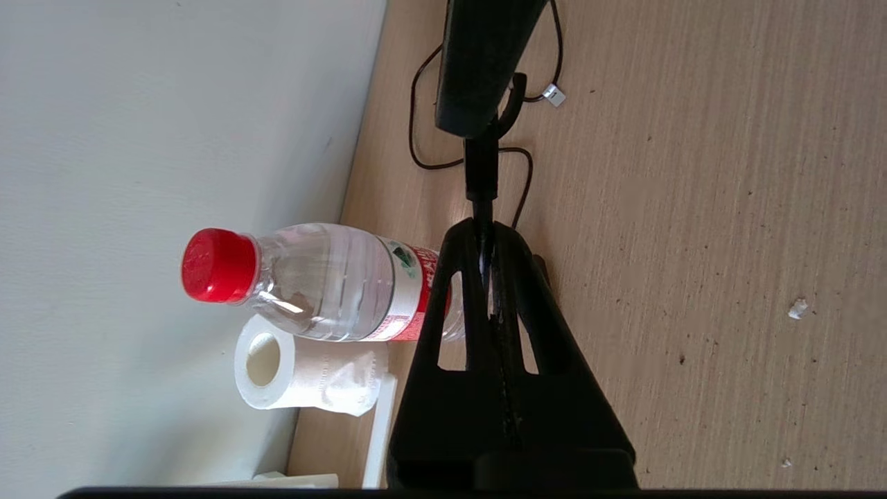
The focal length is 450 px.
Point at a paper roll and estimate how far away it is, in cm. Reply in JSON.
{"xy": [294, 371], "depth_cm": 33.2}
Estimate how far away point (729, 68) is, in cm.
29.6
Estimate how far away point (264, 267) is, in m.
0.216
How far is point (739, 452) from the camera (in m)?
0.250
